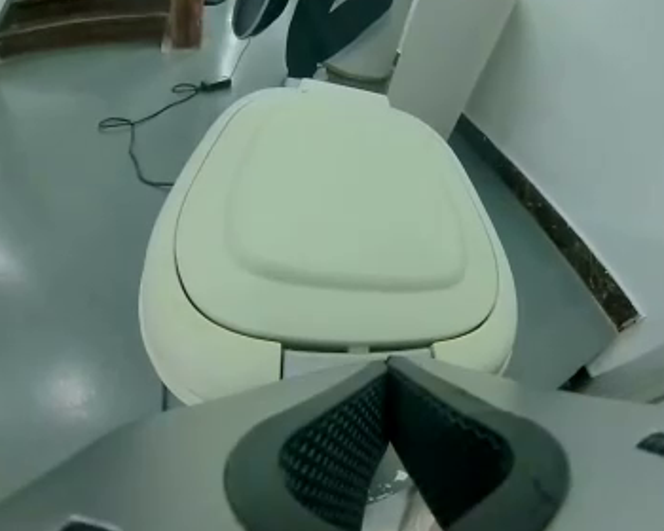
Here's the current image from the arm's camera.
the surface at (509, 241) depth - 32 inches
the surface at (154, 158) depth (from camera) - 30 inches
true distance the surface at (391, 44) to the surface at (509, 8) - 28 inches
